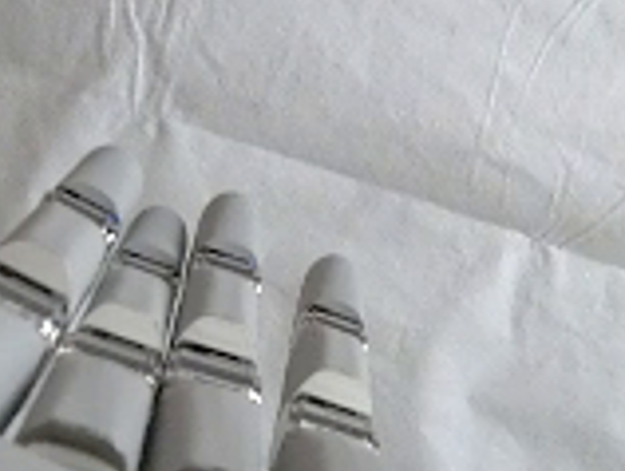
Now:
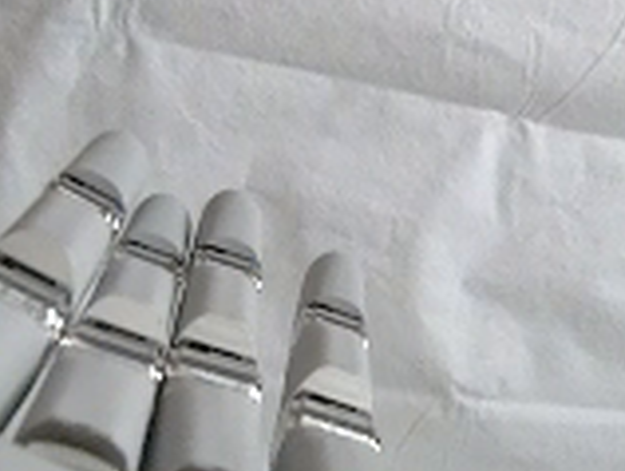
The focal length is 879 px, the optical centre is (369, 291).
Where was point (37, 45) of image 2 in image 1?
[70, 116]
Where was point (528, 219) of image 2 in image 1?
[541, 344]
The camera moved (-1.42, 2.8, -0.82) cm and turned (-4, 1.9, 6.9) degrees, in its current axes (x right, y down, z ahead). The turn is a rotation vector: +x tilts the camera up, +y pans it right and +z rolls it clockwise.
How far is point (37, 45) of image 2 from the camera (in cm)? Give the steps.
Match in image 1: (70, 116)
Lens distortion: small, but non-square pixels can throw off triangulation
Estimated depth ≈ 57.7 cm
